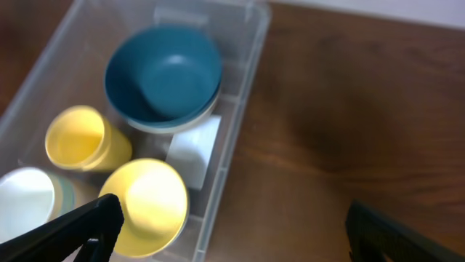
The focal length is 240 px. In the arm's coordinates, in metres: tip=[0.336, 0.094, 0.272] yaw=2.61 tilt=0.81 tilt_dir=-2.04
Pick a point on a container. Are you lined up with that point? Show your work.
Container: pixel (100, 22)
Where the gripper would land, going straight down: (242, 222)
Gap right in the image: about -0.210 m
Gap up in the image: about 0.280 m
Image right, in the arm's axes = (cos(yaw), sin(yaw)) = (cos(2.61), sin(2.61)) = (-0.862, 0.507)
Image up, in the arm's axes = (-sin(yaw), cos(yaw)) = (-0.507, -0.862)
Move = gap right * image right + gap up * image up = -0.210 * (-0.862, 0.507) + 0.280 * (-0.507, -0.862) = (0.039, -0.348) m
Target = tip + move = (0.336, 0.094) + (0.039, -0.348) = (0.375, -0.254) m
Length of the move = sqrt(0.039^2 + (-0.348)^2) = 0.350 m
Lined up (within 0.02 m)? 0.350 >= 0.02, so no
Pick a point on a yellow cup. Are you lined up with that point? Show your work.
Yellow cup: pixel (88, 145)
Where the gripper would land, going straight down: (242, 222)
Gap right in the image: about -0.212 m
Gap up in the image: about 0.097 m
Image right, in the arm's axes = (cos(yaw), sin(yaw)) = (cos(2.61), sin(2.61)) = (-0.862, 0.507)
Image up, in the arm's axes = (-sin(yaw), cos(yaw)) = (-0.507, -0.862)
Move = gap right * image right + gap up * image up = -0.212 * (-0.862, 0.507) + 0.097 * (-0.507, -0.862) = (0.134, -0.191) m
Target = tip + move = (0.336, 0.094) + (0.134, -0.191) = (0.470, -0.097) m
Length of the move = sqrt(0.134^2 + (-0.191)^2) = 0.233 m
Lined up (within 0.02 m)? 0.233 >= 0.02, so no
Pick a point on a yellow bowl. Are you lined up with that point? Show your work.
Yellow bowl: pixel (146, 183)
Where the gripper would land, going straight down: (242, 222)
Gap right in the image: about -0.140 m
Gap up in the image: about 0.052 m
Image right, in the arm's axes = (cos(yaw), sin(yaw)) = (cos(2.61), sin(2.61)) = (-0.862, 0.507)
Image up, in the arm's axes = (-sin(yaw), cos(yaw)) = (-0.507, -0.862)
Move = gap right * image right + gap up * image up = -0.140 * (-0.862, 0.507) + 0.052 * (-0.507, -0.862) = (0.094, -0.116) m
Target = tip + move = (0.336, 0.094) + (0.094, -0.116) = (0.430, -0.022) m
Length of the move = sqrt(0.094^2 + (-0.116)^2) = 0.149 m
Lined up (within 0.02 m)? 0.149 >= 0.02, so no
